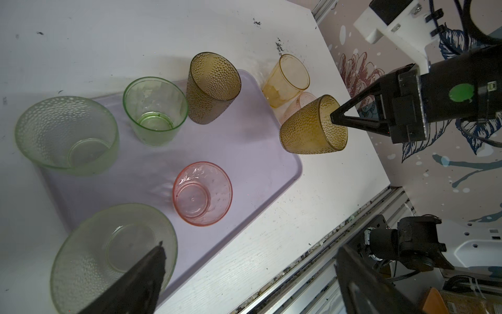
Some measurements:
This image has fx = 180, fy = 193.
In the image, the amber-yellow tumbler @ <309, 134> is, relative to the dark brown dimpled tumbler @ <213, 85>, on the right.
Camera depth of the amber-yellow tumbler @ <309, 134> relative to the tray @ <238, 142>: closer.
The answer for where the tray @ <238, 142> is vertically in the image relative to the dark brown dimpled tumbler @ <213, 85> is down.
